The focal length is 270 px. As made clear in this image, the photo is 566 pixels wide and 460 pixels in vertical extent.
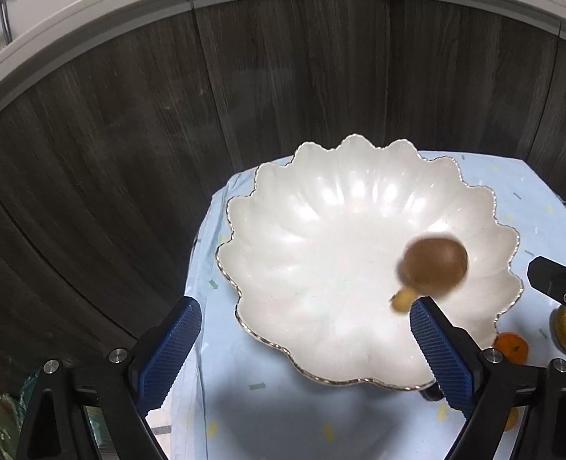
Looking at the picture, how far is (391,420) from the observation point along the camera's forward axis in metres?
0.169

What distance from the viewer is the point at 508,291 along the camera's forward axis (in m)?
0.166

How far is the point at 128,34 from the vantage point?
253 mm

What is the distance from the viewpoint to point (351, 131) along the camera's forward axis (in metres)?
0.610

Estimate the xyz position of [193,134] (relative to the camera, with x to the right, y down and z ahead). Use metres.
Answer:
(-0.147, -0.153, 0.408)

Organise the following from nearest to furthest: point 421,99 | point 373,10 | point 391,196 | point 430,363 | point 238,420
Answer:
1. point 430,363
2. point 238,420
3. point 391,196
4. point 373,10
5. point 421,99

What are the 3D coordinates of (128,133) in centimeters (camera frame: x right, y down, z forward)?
(-23.4, -14.0, 34.3)

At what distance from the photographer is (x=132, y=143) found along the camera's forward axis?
0.356 m

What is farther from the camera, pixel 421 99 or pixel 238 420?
pixel 421 99

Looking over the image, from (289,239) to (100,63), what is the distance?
34.9 cm

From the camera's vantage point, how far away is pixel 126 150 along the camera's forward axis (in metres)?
0.355

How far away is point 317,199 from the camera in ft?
1.050

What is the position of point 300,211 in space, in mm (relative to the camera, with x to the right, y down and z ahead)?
(20, -22, 312)

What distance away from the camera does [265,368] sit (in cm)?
21.7

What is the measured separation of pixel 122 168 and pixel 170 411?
1.127ft

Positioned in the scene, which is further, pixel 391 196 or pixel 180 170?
pixel 180 170

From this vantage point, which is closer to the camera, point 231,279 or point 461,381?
point 461,381

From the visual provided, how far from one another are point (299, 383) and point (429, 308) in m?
0.156

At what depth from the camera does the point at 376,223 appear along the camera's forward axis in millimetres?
306

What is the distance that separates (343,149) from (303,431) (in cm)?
30.4

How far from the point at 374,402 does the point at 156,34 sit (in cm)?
49.1

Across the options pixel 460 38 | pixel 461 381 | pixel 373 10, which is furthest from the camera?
pixel 373 10

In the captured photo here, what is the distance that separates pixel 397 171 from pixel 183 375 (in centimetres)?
32.5
